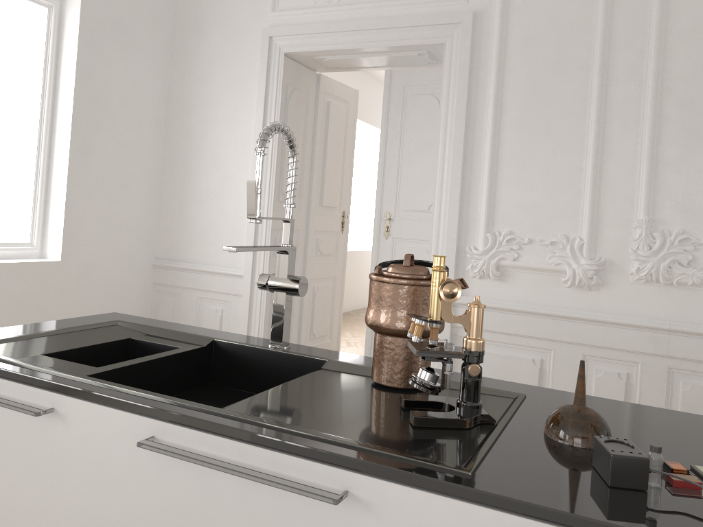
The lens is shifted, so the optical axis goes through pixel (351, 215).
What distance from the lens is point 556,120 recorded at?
359 centimetres

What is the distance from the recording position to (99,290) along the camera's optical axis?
4.34 meters

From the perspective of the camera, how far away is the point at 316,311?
507 cm

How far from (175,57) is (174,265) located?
1.65 m

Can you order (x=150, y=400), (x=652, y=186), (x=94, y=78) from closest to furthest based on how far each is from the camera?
1. (x=150, y=400)
2. (x=652, y=186)
3. (x=94, y=78)

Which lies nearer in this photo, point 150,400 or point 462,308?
point 150,400

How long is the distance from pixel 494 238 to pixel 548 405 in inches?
100.0

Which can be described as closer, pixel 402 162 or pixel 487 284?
pixel 487 284

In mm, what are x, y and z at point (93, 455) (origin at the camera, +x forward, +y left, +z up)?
(1093, 464, -433)

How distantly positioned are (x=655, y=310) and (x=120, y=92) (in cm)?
378

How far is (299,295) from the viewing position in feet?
5.11

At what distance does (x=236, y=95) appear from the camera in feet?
15.0

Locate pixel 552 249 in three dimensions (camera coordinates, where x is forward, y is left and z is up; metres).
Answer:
(3.56, -1.18, -0.20)

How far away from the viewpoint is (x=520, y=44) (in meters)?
3.70

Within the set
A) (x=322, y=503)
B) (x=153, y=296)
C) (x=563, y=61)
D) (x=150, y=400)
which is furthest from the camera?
(x=153, y=296)

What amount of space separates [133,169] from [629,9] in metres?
3.50

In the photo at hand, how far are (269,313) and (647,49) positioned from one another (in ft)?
9.95

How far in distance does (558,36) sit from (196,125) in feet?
8.88

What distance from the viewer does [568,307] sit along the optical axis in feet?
11.6

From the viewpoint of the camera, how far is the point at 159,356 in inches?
56.3

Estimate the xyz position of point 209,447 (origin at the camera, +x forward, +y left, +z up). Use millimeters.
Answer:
(987, 231, -378)

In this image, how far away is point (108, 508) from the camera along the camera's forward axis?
107 centimetres
